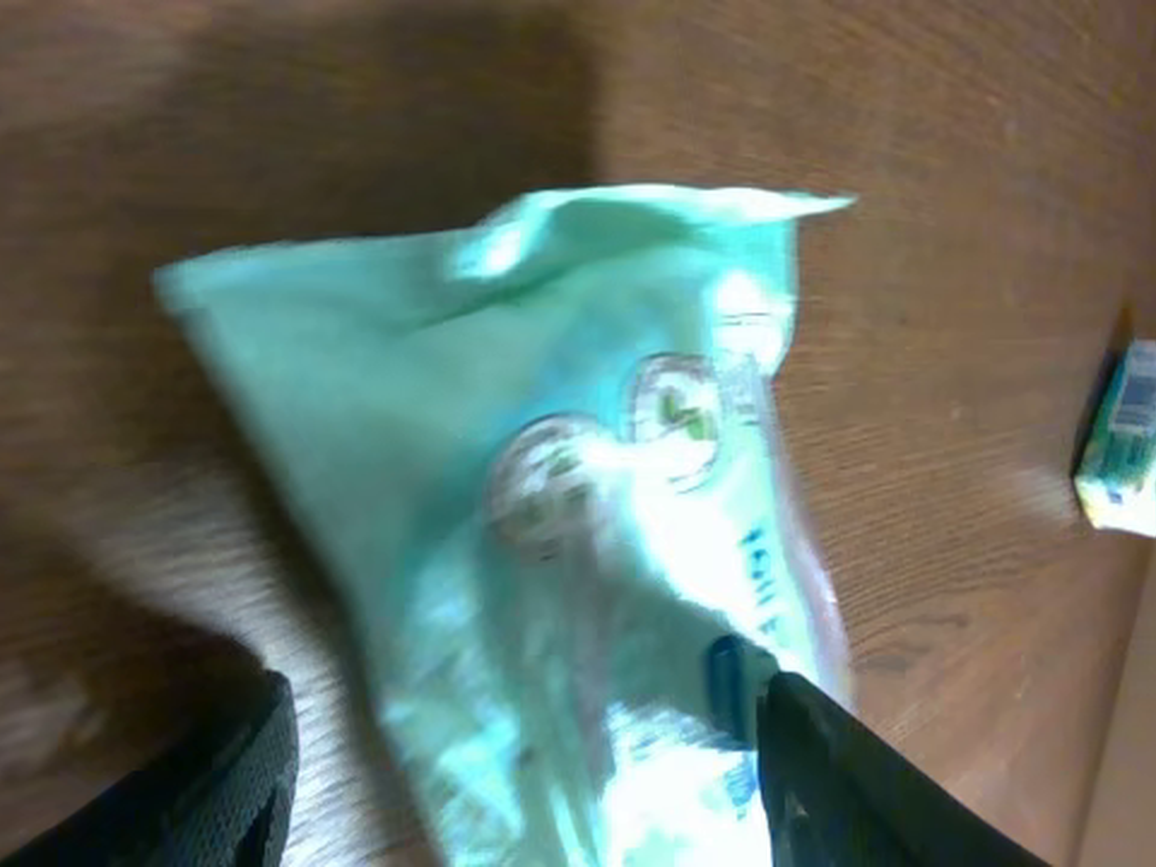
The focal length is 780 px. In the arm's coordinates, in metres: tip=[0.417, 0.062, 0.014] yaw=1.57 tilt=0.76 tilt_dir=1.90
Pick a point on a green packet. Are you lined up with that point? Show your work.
Green packet: at (1137, 468)
Going straight down, the gripper lands at: (511, 717)
Offset right in the picture ≈ 0.361 m
Offset up in the picture ≈ -0.028 m, ignoring height (the point only appears above the landing spot because of the viewpoint)
Picture right, in the arm's axes = (cos(yaw), sin(yaw)) = (cos(1.57), sin(1.57)) = (0.001, 1.000)
Picture up, in the arm's axes = (-sin(yaw), cos(yaw)) = (-1.000, 0.001)
Move = offset right * picture right + offset up * picture up = 0.361 * (0.001, 1.000) + (-0.028) * (-1.000, 0.001) = (0.028, 0.361) m
Target = tip + move = (0.417, 0.062) + (0.028, 0.361) = (0.445, 0.423) m
Distance to move = sqrt(0.028^2 + 0.361^2) = 0.362 m
Lined up (within 0.02 m)? 0.362 >= 0.02, so no
